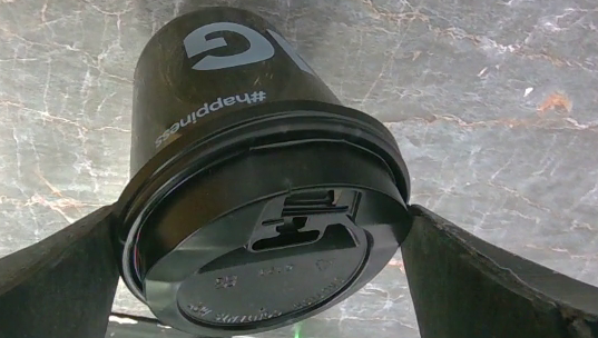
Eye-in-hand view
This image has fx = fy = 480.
Question: The spot at (349,66) — depth? Answer in cm.
Answer: 24 centimeters.

Question: Tell me the distance from the camera to the spot at (116,152). Answer in cm.
Answer: 25 centimeters.

Question: Find the real distance, not the image one, between the spot at (349,66) and the spot at (317,53). Answer in cm.
Answer: 2 centimeters.

Question: Determine whether the spot at (517,264) or the spot at (317,53) is closer to the camera.
Answer: The spot at (517,264).

